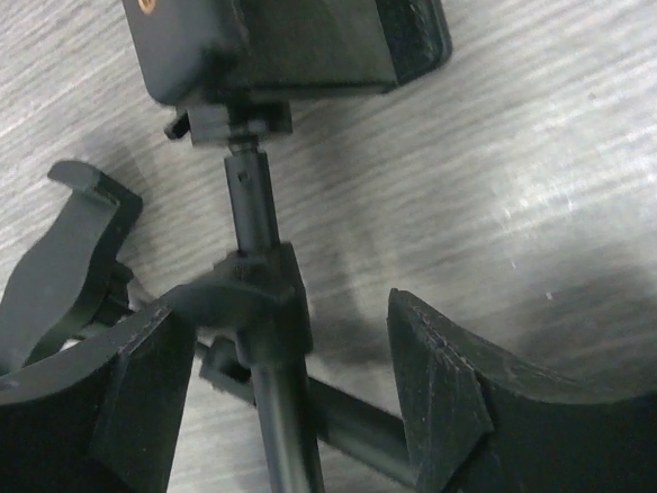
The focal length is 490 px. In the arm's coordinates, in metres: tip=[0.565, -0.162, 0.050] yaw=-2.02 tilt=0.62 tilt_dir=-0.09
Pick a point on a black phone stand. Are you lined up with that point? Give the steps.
Black phone stand: at (255, 245)
Going straight down, the gripper lands at: (288, 294)
Error right in the picture ≈ -0.005 m
Error up in the picture ≈ 0.021 m
Picture right, in the arm's axes = (cos(yaw), sin(yaw)) = (cos(-2.02), sin(-2.02)) = (-0.434, -0.901)
Picture up, in the arm's axes = (-sin(yaw), cos(yaw)) = (0.901, -0.434)
Move = error right × picture right + error up × picture up = -0.005 × (-0.434, -0.901) + 0.021 × (0.901, -0.434) = (0.021, -0.005) m
New position = tip + move = (0.565, -0.162) + (0.021, -0.005) = (0.586, -0.167) m
Length of the move = √(0.021² + (-0.005)²) = 0.022 m
Lined up (within 0.02 m)? 0.022 ≥ 0.02, so no
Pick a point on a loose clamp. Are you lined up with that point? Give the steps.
Loose clamp: at (47, 279)
Going straight down, the gripper lands at: (288, 294)
Error right in the picture ≈ -0.078 m
Error up in the picture ≈ 0.001 m
Picture right, in the arm's axes = (cos(yaw), sin(yaw)) = (cos(-2.02), sin(-2.02)) = (-0.434, -0.901)
Picture up, in the arm's axes = (-sin(yaw), cos(yaw)) = (0.901, -0.434)
Move = error right × picture right + error up × picture up = -0.078 × (-0.434, -0.901) + 0.001 × (0.901, -0.434) = (0.035, 0.070) m
New position = tip + move = (0.565, -0.162) + (0.035, 0.070) = (0.600, -0.092) m
Length of the move = √(0.035² + 0.070²) = 0.078 m
Lined up (within 0.02 m)? 0.078 ≥ 0.02, so no
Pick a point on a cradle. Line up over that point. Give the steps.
Cradle: at (272, 20)
Going straight down, the gripper lands at: (288, 294)
Error right in the picture ≈ 0.006 m, after correcting for the viewing angle (in raw pixels, the point is left of the landing spot)
Error up in the picture ≈ 0.073 m
Picture right, in the arm's axes = (cos(yaw), sin(yaw)) = (cos(-2.02), sin(-2.02)) = (-0.434, -0.901)
Picture up, in the arm's axes = (-sin(yaw), cos(yaw)) = (0.901, -0.434)
Move = error right × picture right + error up × picture up = 0.006 × (-0.434, -0.901) + 0.073 × (0.901, -0.434) = (0.063, -0.037) m
New position = tip + move = (0.565, -0.162) + (0.063, -0.037) = (0.628, -0.199) m
Length of the move = √(0.063² + (-0.037)²) = 0.073 m
Lined up before moving (within 0.02 m)? 0.073 ≥ 0.02, so no
